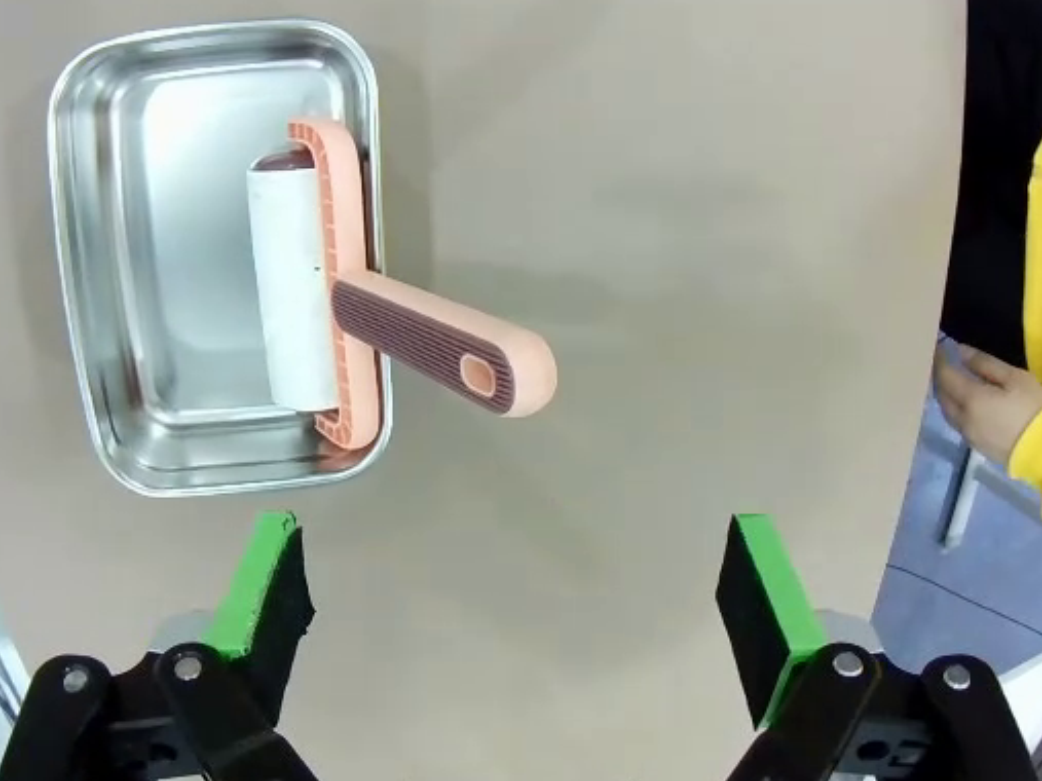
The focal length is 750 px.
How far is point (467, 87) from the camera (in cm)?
31.8
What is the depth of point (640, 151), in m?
0.348
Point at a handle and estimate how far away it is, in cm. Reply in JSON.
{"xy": [492, 362], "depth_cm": 20.1}
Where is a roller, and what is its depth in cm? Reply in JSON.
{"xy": [331, 311], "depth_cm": 27.7}
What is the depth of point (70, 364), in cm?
30.8
